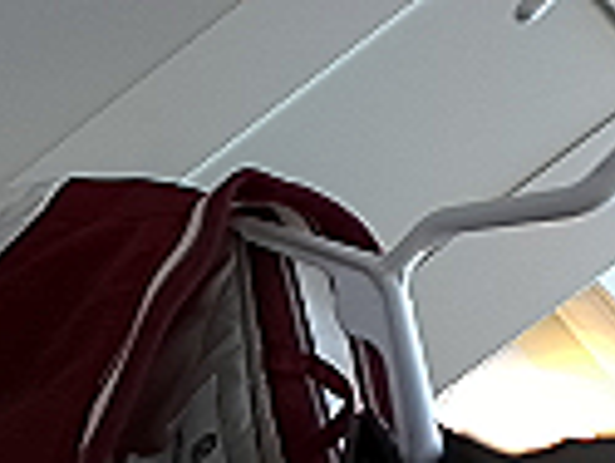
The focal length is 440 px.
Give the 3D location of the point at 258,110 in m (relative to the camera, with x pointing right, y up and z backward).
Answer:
(-0.043, 0.107, -0.393)

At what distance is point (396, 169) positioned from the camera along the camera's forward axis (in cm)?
37.3

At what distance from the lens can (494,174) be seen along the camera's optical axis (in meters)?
0.362

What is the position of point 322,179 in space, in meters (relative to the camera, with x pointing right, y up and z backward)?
(0.013, 0.043, -0.374)

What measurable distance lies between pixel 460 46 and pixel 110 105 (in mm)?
315

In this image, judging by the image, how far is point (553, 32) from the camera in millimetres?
379

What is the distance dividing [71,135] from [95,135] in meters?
0.023

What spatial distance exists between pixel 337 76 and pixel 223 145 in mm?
118

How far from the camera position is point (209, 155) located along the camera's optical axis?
39.4 centimetres

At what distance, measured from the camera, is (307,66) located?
40.0 cm

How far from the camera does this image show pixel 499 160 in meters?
0.364

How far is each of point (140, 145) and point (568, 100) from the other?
36.8cm

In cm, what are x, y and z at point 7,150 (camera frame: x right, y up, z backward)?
(-26.5, 7.2, -39.0)

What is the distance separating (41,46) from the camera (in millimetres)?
384

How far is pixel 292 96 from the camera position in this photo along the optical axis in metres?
0.395

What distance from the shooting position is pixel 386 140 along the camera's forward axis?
38.0cm

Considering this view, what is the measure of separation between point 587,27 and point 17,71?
489 mm

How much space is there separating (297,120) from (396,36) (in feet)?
0.388
